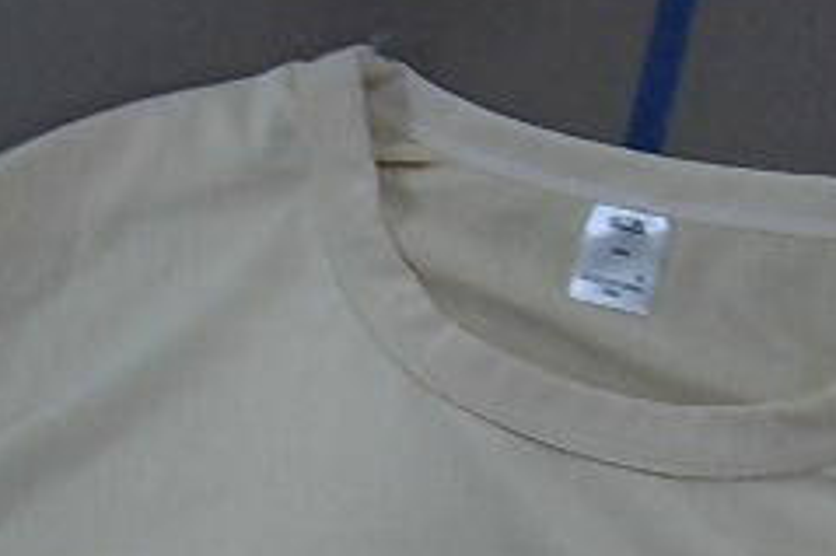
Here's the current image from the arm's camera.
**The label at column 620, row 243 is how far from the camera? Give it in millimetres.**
415mm

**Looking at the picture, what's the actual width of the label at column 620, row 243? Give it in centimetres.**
2.2cm

